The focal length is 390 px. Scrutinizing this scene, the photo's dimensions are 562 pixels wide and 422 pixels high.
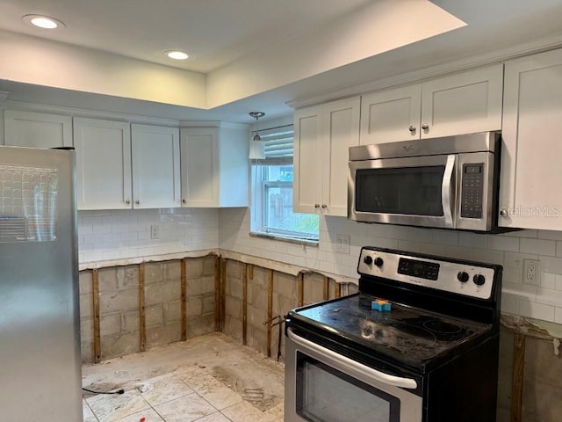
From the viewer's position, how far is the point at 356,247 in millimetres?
2645

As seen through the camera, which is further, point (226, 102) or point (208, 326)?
point (208, 326)

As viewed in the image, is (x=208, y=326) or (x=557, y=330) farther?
(x=208, y=326)

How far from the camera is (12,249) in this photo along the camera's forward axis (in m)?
1.93

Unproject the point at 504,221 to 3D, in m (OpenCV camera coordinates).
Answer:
(0.95, 0.04, 1.65)

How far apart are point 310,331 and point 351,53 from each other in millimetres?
1370

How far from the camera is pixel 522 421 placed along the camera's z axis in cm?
187

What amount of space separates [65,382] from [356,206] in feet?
6.18

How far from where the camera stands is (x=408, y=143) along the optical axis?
74.1 inches

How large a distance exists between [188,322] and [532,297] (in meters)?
3.01

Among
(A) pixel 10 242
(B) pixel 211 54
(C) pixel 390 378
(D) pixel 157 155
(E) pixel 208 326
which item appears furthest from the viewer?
(E) pixel 208 326

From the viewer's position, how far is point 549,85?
151 centimetres

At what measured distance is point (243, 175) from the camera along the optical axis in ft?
12.0

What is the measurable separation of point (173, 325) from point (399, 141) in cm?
283

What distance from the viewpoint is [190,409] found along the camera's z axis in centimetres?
264

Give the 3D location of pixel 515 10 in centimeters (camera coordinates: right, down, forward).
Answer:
(80, -68, 131)

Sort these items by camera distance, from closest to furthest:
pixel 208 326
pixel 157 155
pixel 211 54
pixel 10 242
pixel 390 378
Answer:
pixel 390 378 < pixel 10 242 < pixel 211 54 < pixel 157 155 < pixel 208 326

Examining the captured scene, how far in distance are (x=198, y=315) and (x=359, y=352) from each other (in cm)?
260

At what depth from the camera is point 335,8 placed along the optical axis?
1851 mm

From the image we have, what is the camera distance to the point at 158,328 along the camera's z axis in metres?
3.67

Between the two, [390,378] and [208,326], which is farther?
[208,326]

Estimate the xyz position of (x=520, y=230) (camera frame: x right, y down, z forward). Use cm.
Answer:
(115, 9, 185)

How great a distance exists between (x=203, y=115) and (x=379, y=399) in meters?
2.50
